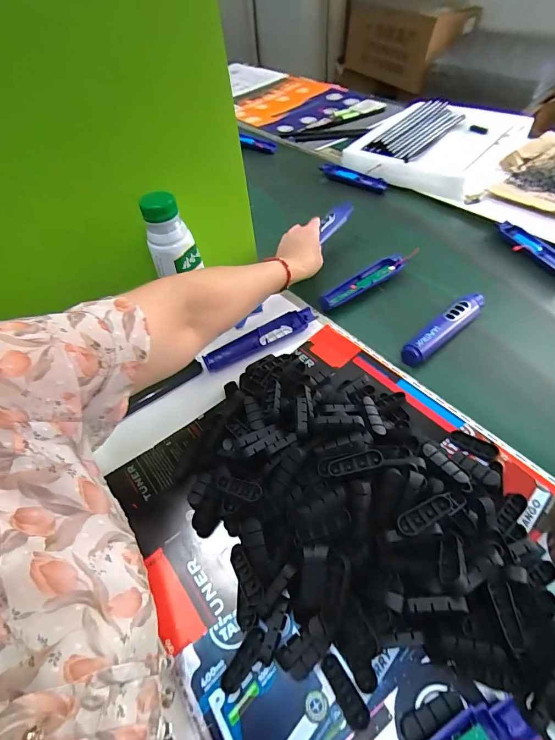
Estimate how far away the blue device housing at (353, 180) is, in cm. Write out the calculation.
Edge pixels: (320, 168), (387, 188)
Physical span ≈ 15.7 cm
Span in pixels = √((387 − 320)² + (188 − 168)²) = 70 px
Focal length ≈ 370 px
Depth = focal length × physical span / span in pixels = 370 × 15.7 / 70 = 83.0 cm
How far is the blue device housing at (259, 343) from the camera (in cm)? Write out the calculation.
Edge pixels: (205, 366), (313, 312)
Physical span ≈ 17.1 cm
Span in pixels = √((313 − 205)² + (366 − 312)²) = 121 px
Depth = focal length × physical span / span in pixels = 370 × 17.1 / 121 = 52.3 cm
